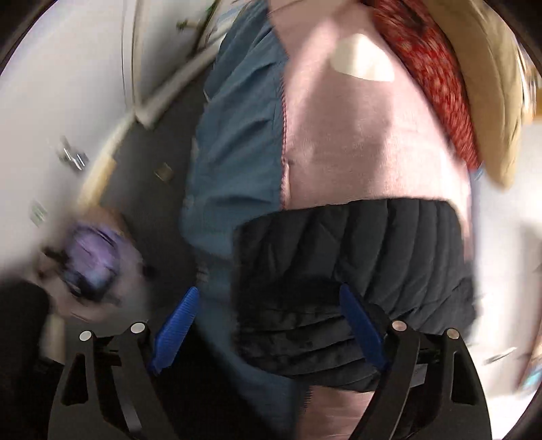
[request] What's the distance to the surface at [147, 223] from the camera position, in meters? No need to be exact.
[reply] 0.58m
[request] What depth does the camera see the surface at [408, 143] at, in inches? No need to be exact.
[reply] 6in
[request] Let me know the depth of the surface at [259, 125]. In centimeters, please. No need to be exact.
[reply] 21cm
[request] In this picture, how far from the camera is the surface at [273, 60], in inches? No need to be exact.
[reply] 7in
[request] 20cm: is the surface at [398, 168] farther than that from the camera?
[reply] Nope
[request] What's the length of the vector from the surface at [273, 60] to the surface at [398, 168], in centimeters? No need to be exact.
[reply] 19cm
